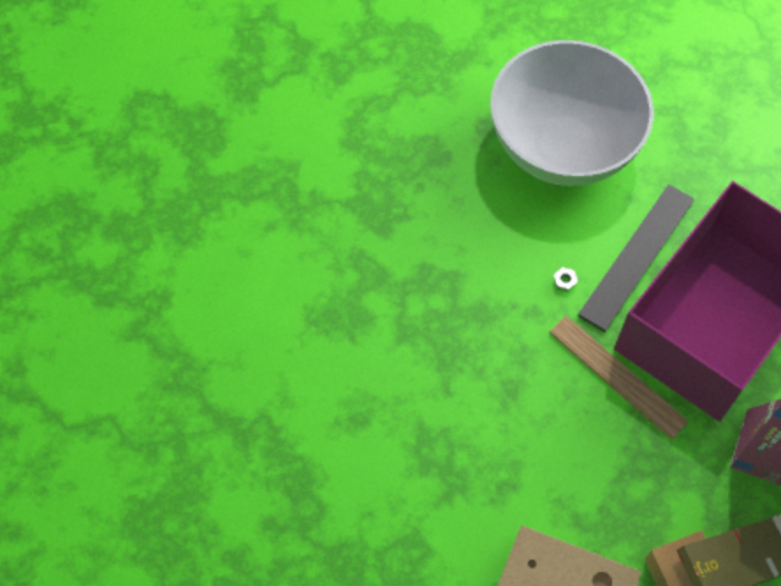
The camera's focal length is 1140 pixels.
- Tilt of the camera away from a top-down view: 28 degrees
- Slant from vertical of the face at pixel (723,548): 69 degrees
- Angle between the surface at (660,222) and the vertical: 90 degrees
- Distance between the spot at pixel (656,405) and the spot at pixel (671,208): 18.0 centimetres
